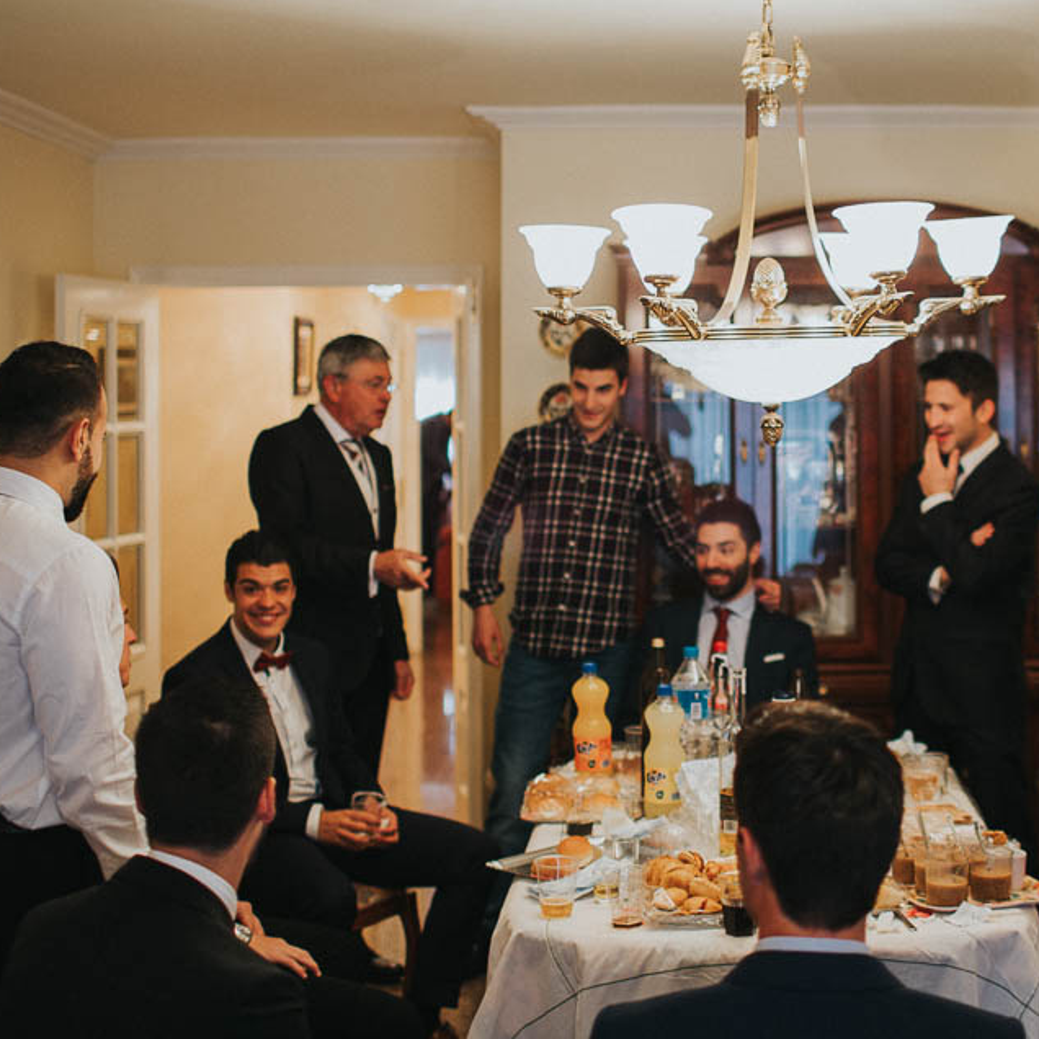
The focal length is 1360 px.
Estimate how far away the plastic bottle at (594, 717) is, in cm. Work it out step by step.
Edges: (589, 661), (593, 773)
Physical span: about 25.3 cm
Apparent span = sqrt((593 - 589)^2 + (773 - 661)^2) = 112 px
Distance from the camera = focal length * physical span / apparent span = 1360 * 25.3 / 112 = 307.2 cm
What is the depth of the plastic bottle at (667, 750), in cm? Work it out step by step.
Edges: (666, 683), (662, 815)
Physical span: about 27.4 cm
Apparent span = sqrt((666 - 662)^2 + (815 - 683)^2) = 132 px
Distance from the camera = focal length * physical span / apparent span = 1360 * 27.4 / 132 = 282.3 cm
